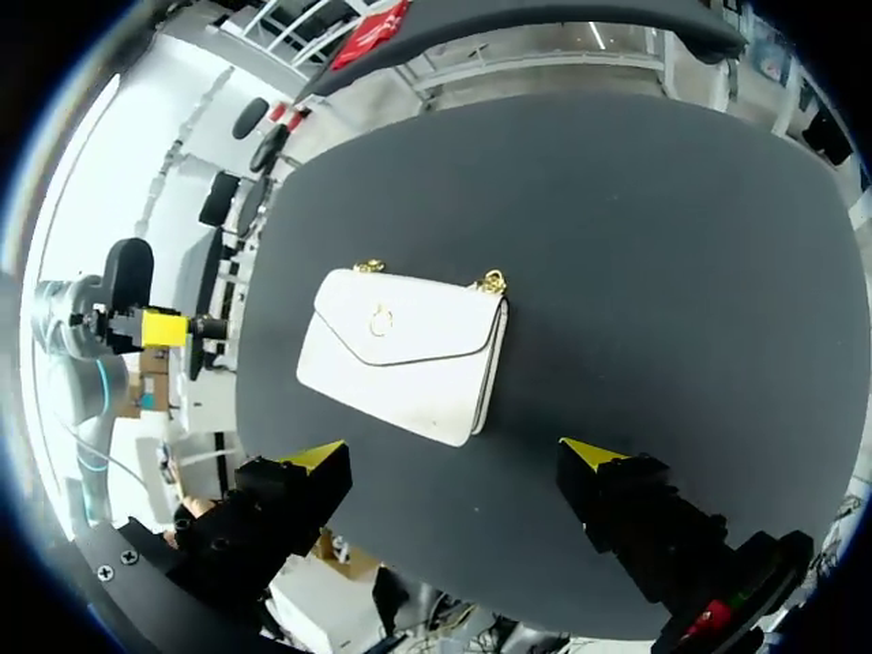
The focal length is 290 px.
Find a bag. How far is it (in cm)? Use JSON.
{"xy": [406, 350], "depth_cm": 24.2}
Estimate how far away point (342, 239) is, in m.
0.408
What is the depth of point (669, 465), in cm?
18.8
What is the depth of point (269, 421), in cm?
46.1
